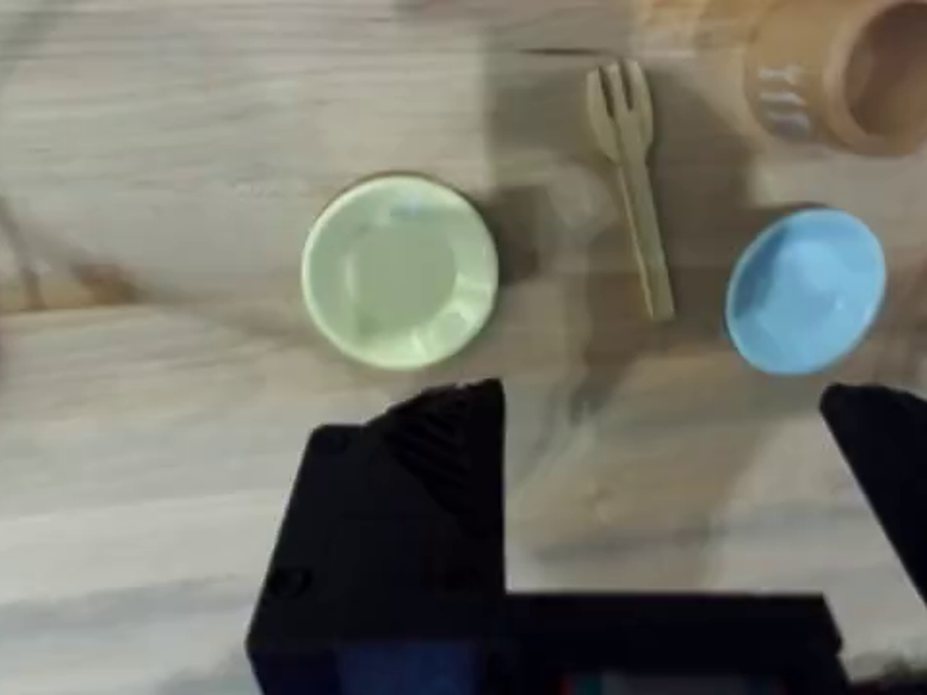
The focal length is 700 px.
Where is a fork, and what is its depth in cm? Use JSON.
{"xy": [632, 184], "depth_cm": 30.0}
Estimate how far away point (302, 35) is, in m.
0.256
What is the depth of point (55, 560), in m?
0.316
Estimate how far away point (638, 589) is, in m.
0.388
